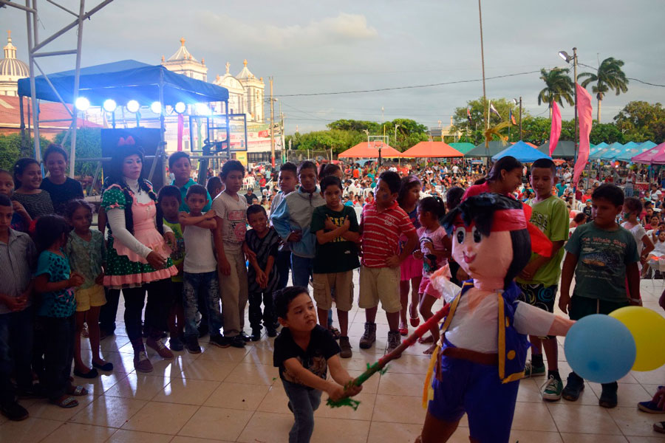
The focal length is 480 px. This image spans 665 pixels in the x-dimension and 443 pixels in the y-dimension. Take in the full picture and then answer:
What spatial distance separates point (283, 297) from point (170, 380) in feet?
5.55

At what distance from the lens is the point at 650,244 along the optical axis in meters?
5.24

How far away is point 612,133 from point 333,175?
43913mm

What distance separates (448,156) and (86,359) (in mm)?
20181

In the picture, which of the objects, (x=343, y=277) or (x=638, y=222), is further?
(x=638, y=222)

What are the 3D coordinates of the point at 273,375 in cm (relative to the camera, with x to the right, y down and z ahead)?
(-44, 114, 352)

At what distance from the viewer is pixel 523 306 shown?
79.6 inches

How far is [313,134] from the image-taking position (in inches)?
2264

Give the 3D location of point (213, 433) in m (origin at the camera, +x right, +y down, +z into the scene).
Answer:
(-0.69, 1.23, 2.78)

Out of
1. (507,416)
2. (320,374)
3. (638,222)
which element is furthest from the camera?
(638,222)

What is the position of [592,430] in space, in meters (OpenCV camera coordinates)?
(1.49, 1.19, 2.73)

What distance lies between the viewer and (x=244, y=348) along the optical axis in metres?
4.03

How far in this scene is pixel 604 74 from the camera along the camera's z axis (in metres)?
44.2

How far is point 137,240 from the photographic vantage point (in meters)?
3.36

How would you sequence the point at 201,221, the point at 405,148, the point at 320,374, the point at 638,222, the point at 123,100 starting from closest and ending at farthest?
the point at 320,374, the point at 201,221, the point at 638,222, the point at 123,100, the point at 405,148

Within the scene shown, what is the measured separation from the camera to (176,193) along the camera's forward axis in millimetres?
3932

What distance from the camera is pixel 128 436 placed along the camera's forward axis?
2.76 meters

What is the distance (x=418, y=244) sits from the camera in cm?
396

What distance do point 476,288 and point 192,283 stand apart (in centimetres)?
257

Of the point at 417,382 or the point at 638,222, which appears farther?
the point at 638,222

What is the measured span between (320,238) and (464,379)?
188 cm

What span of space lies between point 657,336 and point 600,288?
1.24 meters

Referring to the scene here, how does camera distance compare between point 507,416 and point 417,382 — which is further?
point 417,382
